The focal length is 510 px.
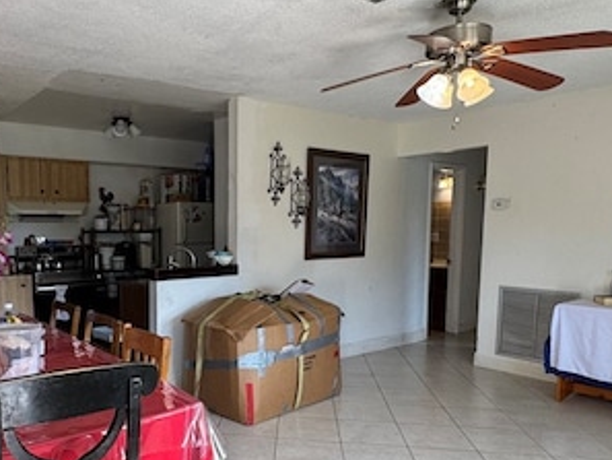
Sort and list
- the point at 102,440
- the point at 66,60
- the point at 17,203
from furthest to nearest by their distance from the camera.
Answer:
the point at 17,203 > the point at 66,60 > the point at 102,440

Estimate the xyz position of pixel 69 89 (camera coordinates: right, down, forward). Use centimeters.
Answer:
(-197, -114, 401)

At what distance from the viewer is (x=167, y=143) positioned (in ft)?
22.0

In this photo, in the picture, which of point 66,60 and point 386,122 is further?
point 386,122

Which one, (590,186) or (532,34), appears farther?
(590,186)

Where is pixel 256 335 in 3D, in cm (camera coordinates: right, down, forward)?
(-37, 74, 347)

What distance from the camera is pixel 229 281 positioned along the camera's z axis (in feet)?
14.0

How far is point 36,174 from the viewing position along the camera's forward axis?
5429 millimetres

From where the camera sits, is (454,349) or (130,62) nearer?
(130,62)

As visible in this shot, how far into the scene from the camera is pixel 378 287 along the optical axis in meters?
5.79

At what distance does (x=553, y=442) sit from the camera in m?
3.50

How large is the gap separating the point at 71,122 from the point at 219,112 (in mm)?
1885

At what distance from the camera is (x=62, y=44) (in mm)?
2894

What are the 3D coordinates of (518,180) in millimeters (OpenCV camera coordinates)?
(1776, -386, 5128)

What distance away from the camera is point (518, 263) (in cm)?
511

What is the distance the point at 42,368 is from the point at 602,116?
4.60m

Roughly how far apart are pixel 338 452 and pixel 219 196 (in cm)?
251

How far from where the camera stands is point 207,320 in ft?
11.8

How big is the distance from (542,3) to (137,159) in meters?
4.83

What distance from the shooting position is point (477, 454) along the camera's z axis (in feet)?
10.5

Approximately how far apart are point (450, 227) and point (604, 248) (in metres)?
2.43

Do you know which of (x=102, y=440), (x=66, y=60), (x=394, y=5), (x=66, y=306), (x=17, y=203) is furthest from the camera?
(x=17, y=203)

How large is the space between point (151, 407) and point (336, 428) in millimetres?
2171
